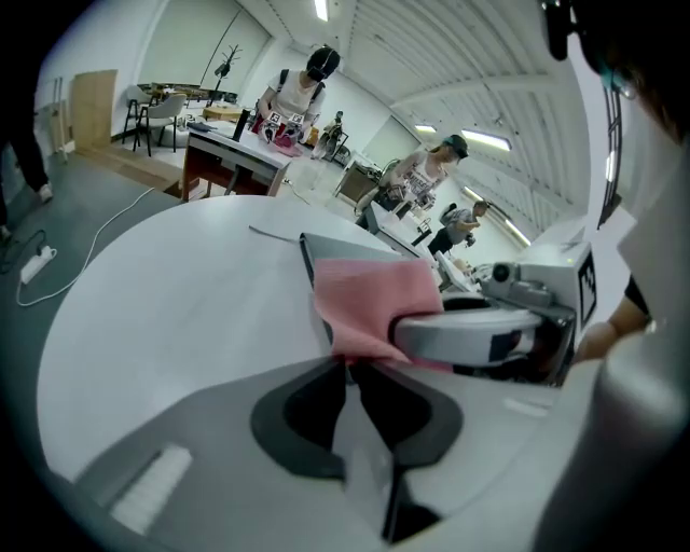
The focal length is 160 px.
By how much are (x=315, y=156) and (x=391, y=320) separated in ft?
17.765

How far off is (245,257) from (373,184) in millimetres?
3334

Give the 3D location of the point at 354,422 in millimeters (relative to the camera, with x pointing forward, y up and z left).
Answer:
(93, -106, -4)

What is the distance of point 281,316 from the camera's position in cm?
11.8

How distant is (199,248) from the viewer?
0.105 m

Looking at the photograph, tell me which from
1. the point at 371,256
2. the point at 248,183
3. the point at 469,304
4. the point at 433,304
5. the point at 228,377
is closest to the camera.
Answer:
the point at 228,377

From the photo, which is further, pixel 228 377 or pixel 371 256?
pixel 371 256

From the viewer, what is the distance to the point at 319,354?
116mm

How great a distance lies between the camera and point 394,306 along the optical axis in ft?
0.332

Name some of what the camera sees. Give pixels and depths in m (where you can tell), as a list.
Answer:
- notebook (331,249): 0.184 m
- pink cloth (371,305)

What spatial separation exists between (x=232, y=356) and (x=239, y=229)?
11.7cm

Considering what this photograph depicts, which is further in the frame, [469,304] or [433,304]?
[469,304]

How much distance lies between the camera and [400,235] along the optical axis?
1176mm

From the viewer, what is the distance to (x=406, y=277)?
10.2cm

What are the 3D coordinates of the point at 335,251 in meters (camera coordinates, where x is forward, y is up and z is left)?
(0.188, 0.027, 0.015)

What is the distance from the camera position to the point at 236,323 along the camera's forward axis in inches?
3.76

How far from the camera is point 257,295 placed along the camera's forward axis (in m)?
0.115
